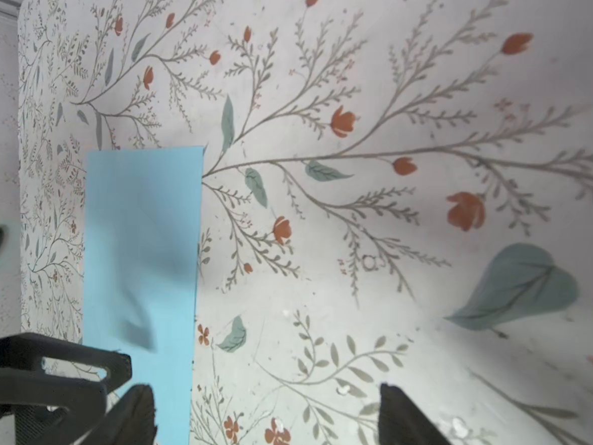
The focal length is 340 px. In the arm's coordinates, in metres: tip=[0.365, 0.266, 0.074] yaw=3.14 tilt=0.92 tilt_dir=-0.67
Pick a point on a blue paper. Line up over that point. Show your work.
Blue paper: at (143, 197)
Where the gripper would land: (362, 355)
Gap right in the image: about -0.177 m
Gap up in the image: about 0.070 m
Image right, in the arm's axes = (cos(yaw), sin(yaw)) = (cos(3.14), sin(3.14)) = (-1.000, 0.002)
Image up, in the arm's axes = (-sin(yaw), cos(yaw)) = (-0.002, -1.000)
Move = gap right * image right + gap up * image up = -0.177 * (-1.000, 0.002) + 0.070 * (-0.002, -1.000) = (0.177, -0.070) m
Goal = tip + move = (0.365, 0.266) + (0.177, -0.070) = (0.542, 0.196) m
Length of the move = sqrt(0.177^2 + (-0.070)^2) = 0.190 m
Lined up before moving (within 0.02 m)? 0.190 >= 0.02, so no
